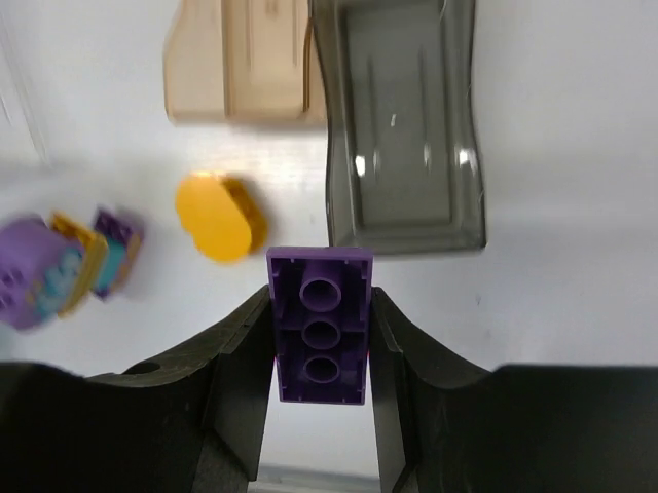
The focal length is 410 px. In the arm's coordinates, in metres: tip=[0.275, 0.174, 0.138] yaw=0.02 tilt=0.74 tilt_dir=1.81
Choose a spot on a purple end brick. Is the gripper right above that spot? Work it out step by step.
Purple end brick: at (319, 285)
Going straight down, the gripper lands at: (322, 295)
Gap right in the picture ≈ 0.003 m
Gap up in the picture ≈ 0.009 m
Picture right, in the arm's axes = (cos(yaw), sin(yaw)) = (cos(0.02), sin(0.02)) = (1.000, 0.020)
Picture up, in the arm's axes = (-sin(yaw), cos(yaw)) = (-0.020, 1.000)
Move = gap right · picture right + gap up · picture up = 0.003 · (1.000, 0.020) + 0.009 · (-0.020, 1.000) = (0.003, 0.009) m
New position = tip + move = (0.275, 0.174) + (0.003, 0.009) = (0.278, 0.183) m
Distance to move = √(0.003² + 0.009²) = 0.009 m
Lined up (within 0.02 m)? 0.009 < 0.02, so yes
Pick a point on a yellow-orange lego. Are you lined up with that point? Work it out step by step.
Yellow-orange lego: at (224, 223)
Going straight down, the gripper lands at: (322, 295)
Gap right in the picture ≈ -0.087 m
Gap up in the picture ≈ 0.016 m
Picture right, in the arm's axes = (cos(yaw), sin(yaw)) = (cos(0.02), sin(0.02)) = (1.000, 0.020)
Picture up, in the arm's axes = (-sin(yaw), cos(yaw)) = (-0.020, 1.000)
Move = gap right · picture right + gap up · picture up = -0.087 · (1.000, 0.020) + 0.016 · (-0.020, 1.000) = (-0.087, 0.014) m
New position = tip + move = (0.275, 0.174) + (-0.087, 0.014) = (0.188, 0.188) m
Distance to move = √((-0.087)² + 0.014²) = 0.088 m
Lined up (within 0.02 m)? 0.088 ≥ 0.02, so no
